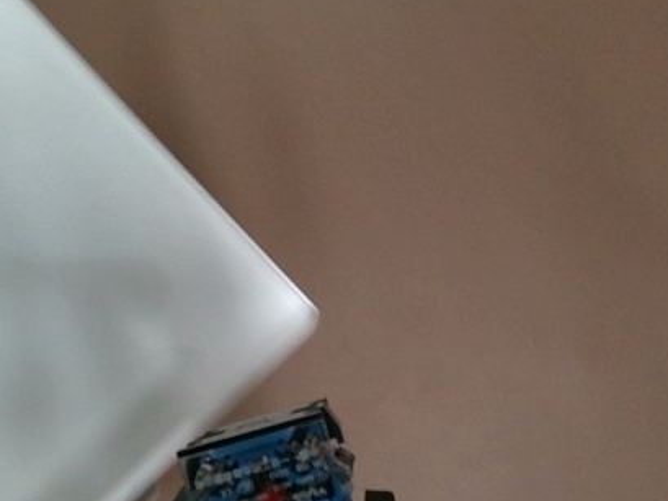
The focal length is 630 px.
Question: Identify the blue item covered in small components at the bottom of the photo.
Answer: It looks like an electronic circuit board, probably part of the gripper or its camera mount.

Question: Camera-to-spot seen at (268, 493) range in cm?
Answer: I'd say 13.1 cm.

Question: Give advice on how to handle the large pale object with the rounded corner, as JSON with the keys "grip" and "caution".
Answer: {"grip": "hold it gently by its edges", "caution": "its smooth surface may be slippery, so avoid sudden movements"}

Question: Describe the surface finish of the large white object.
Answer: It is smooth and slightly glossy, with soft, blurry reflections and no visible print.

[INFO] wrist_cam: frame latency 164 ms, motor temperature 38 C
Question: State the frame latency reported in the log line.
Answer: 164 ms

